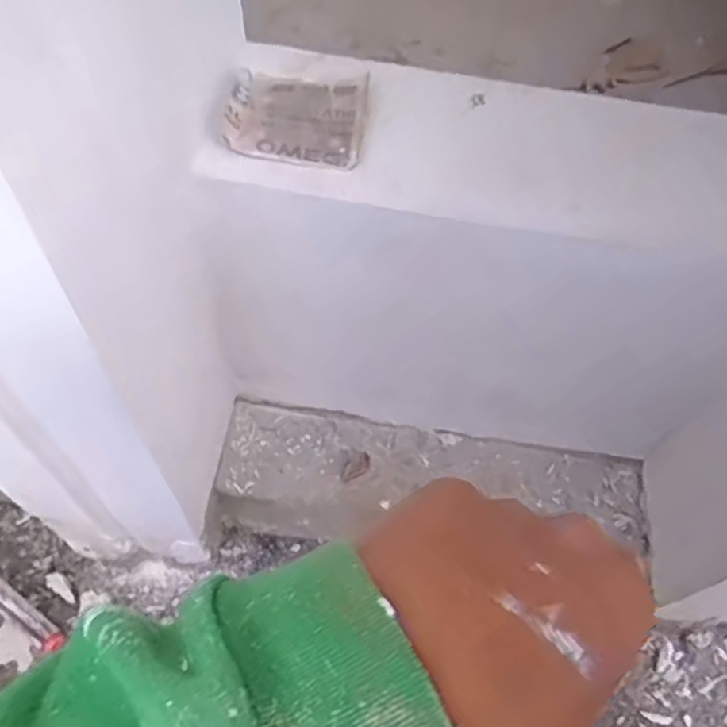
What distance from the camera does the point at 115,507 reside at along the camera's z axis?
0.690 m

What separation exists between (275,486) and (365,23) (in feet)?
3.372

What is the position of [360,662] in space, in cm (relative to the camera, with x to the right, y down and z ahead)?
(-0.1, 5.8, 12.4)

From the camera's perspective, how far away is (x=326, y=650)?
0.126 meters

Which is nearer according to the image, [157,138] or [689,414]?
[157,138]

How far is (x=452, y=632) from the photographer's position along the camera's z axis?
13.0 cm

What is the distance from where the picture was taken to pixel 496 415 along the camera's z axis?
84.2cm

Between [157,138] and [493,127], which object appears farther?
[493,127]

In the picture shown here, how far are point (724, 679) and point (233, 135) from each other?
862mm

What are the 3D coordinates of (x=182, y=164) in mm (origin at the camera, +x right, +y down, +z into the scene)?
(-155, -170, 540)

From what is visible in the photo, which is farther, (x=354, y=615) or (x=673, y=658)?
(x=673, y=658)

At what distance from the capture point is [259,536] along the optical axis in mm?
916

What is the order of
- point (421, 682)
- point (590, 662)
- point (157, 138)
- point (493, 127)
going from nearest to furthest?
point (421, 682)
point (590, 662)
point (157, 138)
point (493, 127)

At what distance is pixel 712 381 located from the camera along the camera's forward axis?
2.184ft

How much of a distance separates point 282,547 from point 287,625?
82.8 centimetres

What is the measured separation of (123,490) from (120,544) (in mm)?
234

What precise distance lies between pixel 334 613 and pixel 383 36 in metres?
1.401

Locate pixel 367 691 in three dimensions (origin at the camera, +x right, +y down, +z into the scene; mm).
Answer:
(1, 63, 121)

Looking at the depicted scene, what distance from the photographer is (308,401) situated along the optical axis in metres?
0.838

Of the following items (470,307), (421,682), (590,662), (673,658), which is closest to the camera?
(421,682)

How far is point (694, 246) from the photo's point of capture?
499 mm

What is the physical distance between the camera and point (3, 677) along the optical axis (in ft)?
2.845

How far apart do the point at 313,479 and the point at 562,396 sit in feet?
1.088
